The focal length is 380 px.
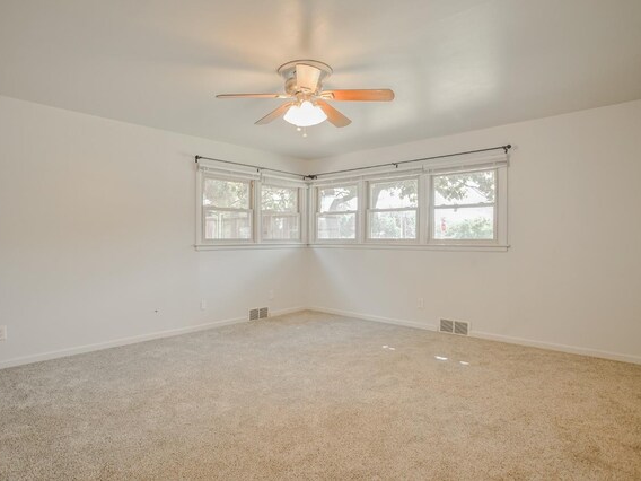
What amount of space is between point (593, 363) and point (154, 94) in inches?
181

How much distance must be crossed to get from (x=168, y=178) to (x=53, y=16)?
240 centimetres

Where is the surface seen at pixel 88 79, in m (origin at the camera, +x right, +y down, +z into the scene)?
(-1.82, -1.26, 2.91)

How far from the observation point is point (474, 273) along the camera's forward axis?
447 centimetres

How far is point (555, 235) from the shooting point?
3954mm

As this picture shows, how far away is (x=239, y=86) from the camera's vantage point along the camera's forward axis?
9.94 ft

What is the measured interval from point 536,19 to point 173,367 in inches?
143

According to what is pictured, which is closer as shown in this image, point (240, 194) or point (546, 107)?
point (546, 107)

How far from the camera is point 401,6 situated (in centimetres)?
204

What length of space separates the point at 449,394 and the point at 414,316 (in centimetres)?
216

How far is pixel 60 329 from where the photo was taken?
3.55 meters

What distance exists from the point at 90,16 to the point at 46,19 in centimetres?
27

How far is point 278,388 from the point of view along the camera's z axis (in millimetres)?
2845

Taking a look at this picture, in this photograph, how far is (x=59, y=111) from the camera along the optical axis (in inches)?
139

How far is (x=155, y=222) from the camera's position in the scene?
4.28 meters

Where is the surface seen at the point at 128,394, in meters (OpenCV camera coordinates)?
(-1.40, 1.12, 2.70)

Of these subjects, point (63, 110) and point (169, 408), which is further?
point (63, 110)

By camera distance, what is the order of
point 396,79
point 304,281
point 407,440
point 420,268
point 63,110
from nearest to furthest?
point 407,440
point 396,79
point 63,110
point 420,268
point 304,281

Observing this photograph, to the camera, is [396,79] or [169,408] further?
[396,79]

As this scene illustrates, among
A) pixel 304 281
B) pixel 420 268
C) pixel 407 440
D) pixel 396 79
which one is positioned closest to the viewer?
pixel 407 440

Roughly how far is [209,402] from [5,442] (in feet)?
3.67

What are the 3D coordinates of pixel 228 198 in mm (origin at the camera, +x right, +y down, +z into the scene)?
(-1251, -575, 5090)

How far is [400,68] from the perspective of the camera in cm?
279
